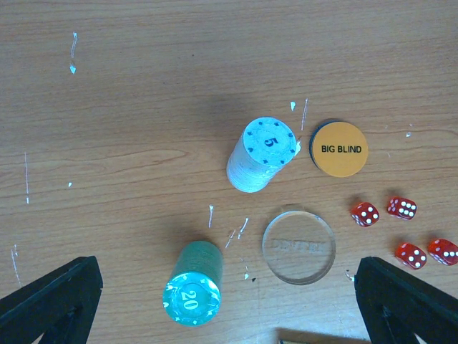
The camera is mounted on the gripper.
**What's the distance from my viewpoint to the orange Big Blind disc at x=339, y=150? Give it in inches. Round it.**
It's roughly 9 in from the lens.

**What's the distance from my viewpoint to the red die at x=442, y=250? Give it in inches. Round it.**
It's roughly 9 in from the lens.

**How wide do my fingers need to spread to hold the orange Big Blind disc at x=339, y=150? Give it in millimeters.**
I'd put it at 50 mm.

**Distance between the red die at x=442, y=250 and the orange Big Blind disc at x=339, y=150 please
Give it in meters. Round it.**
Somewhere around 0.12 m.

